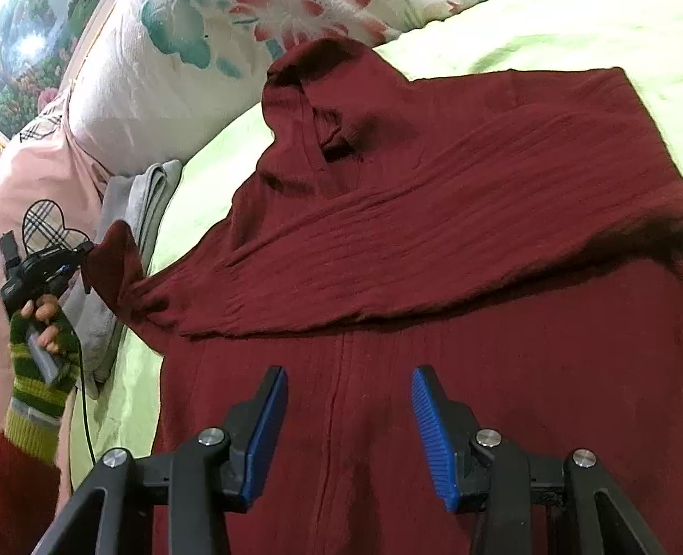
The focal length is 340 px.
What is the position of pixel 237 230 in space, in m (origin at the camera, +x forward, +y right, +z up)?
(0.358, -0.115, 0.053)

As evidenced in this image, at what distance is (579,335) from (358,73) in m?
0.376

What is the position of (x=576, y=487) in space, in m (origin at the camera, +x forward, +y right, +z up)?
(0.050, 0.052, -0.046)

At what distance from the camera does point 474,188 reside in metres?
0.212

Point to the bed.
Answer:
(653, 37)

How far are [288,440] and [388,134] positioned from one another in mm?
271

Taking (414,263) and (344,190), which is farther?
(344,190)

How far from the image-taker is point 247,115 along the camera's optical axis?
51.2 centimetres

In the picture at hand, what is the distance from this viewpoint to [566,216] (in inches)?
6.04

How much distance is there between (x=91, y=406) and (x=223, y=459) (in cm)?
59.9

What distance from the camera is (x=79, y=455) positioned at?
1.308ft

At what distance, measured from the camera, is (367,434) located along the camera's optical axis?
7.16 inches

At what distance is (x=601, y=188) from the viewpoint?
0.142m

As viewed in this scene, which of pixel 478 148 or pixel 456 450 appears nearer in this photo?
pixel 456 450

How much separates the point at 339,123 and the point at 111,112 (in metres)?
0.548

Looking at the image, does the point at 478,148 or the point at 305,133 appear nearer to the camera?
the point at 478,148

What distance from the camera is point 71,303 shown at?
0.568m

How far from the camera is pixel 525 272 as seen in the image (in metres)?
0.153
